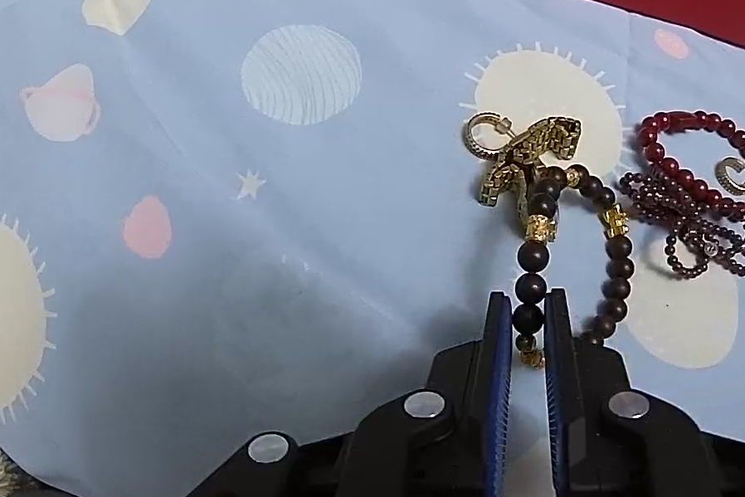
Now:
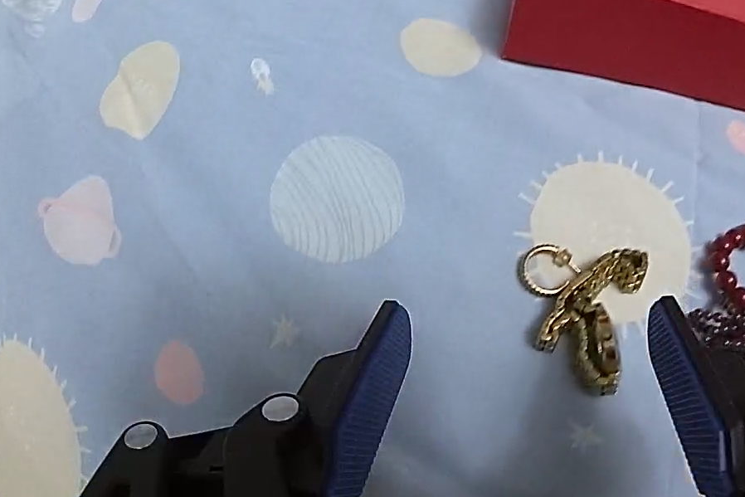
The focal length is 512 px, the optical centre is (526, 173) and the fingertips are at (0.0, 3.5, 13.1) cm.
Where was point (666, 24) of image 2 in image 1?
out of view
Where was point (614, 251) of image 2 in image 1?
[549, 118]
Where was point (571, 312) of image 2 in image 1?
[511, 164]
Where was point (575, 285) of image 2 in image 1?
[514, 143]
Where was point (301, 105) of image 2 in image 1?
[270, 2]
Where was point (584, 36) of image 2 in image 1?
out of view
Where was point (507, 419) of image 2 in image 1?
[451, 259]
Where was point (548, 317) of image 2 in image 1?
[490, 170]
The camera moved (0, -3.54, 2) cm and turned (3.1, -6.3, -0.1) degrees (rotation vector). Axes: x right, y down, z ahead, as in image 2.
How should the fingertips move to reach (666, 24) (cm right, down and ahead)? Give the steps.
Match in image 1: out of view, so can't triangulate
Depth by eye ≈ 18.7 cm
Right of the camera ≈ 5.4 cm
Down from the camera ≈ -5.8 cm
Offset = (right, down, depth) − fingertips = (5.4, -5.8, 18.7) − (0.0, 3.5, 13.1) = (5.4, -9.3, 5.6) cm
Between the fingers? no
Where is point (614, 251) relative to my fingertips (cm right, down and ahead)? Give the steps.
Match in image 1: (549, 118)
Lens distortion: small
With the camera's turn undone = (549, 118) rotated by (-3.1, 6.3, 0.1) degrees = (606, 146)
Disparity in y = 146 − 251 = -105 px
Pixels from centre = 146 − 173 = -27 px
Depth = (focal length × move down − pixels from centre × move ahead) ÷ disparity = (512 × (-3.54) − (-27) × 2) ÷ (-105) = (-1812.48 − (-54)) ÷ (-105) = -1758.48 ÷ (-105) = 16.7 cm
Right of the camera = (x − centre x) × depth ÷ focal length = (614 − 526) × 16.7 ÷ 512 = 2.9 cm
Down from the camera = (y − centre y) × depth ÷ focal length = (251 − 173) × 16.7 ÷ 512 = 2.5 cm
Offset = (right, down, depth) − fingertips = (2.9, 2.5, 16.7) − (0.0, 3.5, 13.1) = (2.9, -1.0, 3.6) cm
Between the fingers? no
